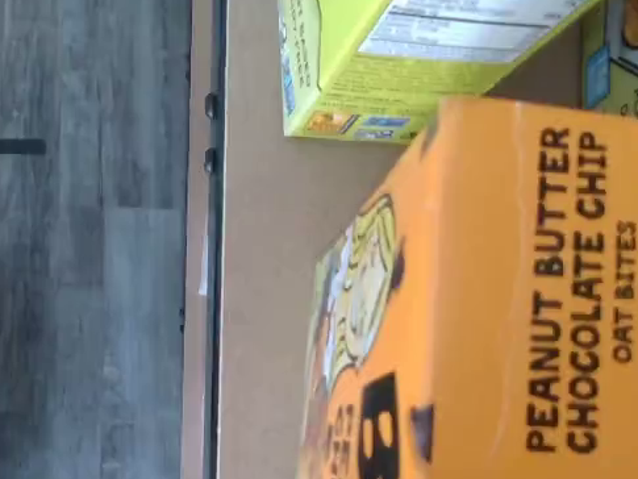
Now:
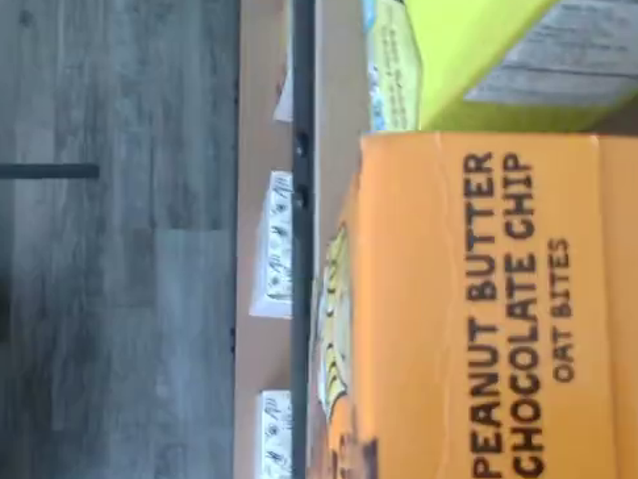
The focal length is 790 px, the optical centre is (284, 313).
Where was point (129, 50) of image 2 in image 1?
[77, 22]
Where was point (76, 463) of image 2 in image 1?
[20, 445]
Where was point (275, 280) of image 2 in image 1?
hidden
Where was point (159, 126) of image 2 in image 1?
[108, 101]
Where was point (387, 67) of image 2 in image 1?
[293, 22]
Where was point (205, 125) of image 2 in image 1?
[156, 101]
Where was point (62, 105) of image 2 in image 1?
[7, 78]
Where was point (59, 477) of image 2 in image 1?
[2, 459]
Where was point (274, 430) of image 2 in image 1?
hidden
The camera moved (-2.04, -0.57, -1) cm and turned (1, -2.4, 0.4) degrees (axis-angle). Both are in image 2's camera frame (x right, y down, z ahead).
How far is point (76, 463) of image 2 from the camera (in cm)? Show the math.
In image 1: (20, 445)
Lens distortion: small
Corrected for the turn = (20, 445) rotated by (-1, 2.4, -0.4) degrees = (57, 459)
Parallax in x = 57 - 76 = -19 px
Pixels from centre = 57 - 284 = -227 px
Depth = (focal length × move right - pixels from centre × move ahead) / parallax = (790 × (-2.04) - (-227) × (-1)) / (-19) = (-1611.6 - 227) / (-19) = -1838.6 / (-19) = 96.8 cm
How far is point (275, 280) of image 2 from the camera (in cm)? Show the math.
In image 1: hidden, so can't triangulate
Depth ≈ 73.5 cm
